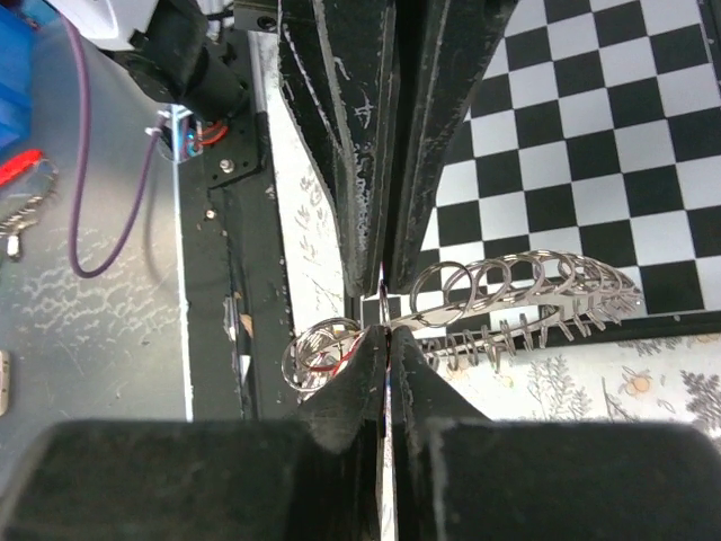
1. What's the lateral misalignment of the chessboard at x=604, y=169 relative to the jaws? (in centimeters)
15.9 cm to the right
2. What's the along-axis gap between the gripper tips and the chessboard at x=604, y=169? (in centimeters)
21.2 cm
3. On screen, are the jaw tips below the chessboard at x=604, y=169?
yes
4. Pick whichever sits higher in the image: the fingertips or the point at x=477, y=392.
the fingertips
